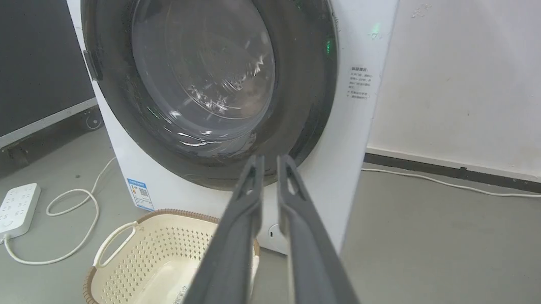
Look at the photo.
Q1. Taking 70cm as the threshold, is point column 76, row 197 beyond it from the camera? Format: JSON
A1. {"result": true}

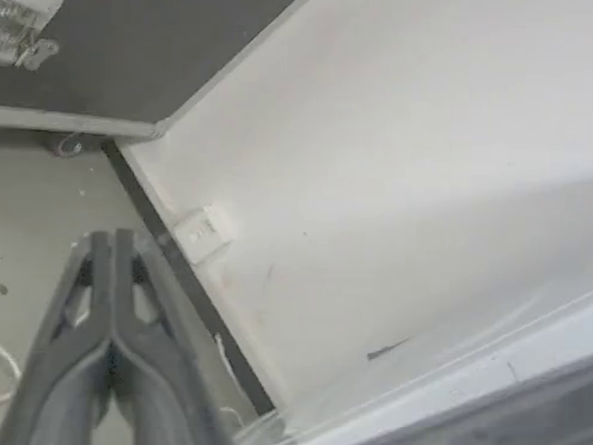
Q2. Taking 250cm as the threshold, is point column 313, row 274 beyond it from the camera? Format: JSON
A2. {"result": false}

